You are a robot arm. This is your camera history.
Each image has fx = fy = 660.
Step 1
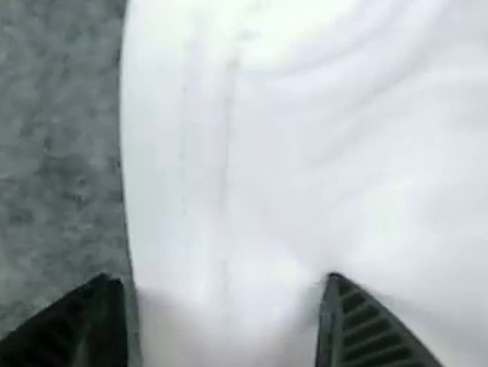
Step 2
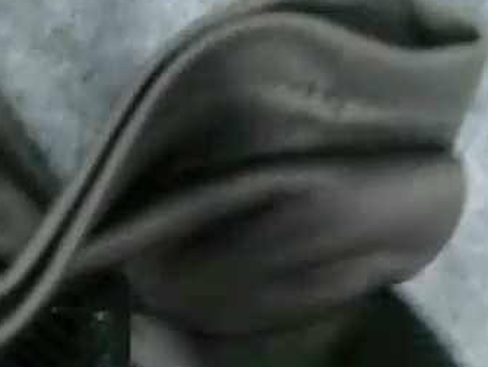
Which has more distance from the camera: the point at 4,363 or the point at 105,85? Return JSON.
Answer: {"estimate": "point at 105,85"}
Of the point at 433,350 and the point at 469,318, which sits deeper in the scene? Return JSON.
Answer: {"estimate": "point at 469,318"}
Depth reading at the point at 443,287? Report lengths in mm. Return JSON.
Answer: {"estimate_mm": 147}
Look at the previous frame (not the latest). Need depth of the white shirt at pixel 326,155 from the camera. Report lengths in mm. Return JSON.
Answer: {"estimate_mm": 110}
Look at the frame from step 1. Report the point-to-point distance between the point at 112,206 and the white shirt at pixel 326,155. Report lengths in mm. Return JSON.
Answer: {"estimate_mm": 38}
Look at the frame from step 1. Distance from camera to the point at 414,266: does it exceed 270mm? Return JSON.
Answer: {"estimate": false}
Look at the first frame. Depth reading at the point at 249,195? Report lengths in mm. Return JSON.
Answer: {"estimate_mm": 113}
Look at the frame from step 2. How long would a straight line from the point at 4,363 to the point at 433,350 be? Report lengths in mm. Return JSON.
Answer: {"estimate_mm": 66}
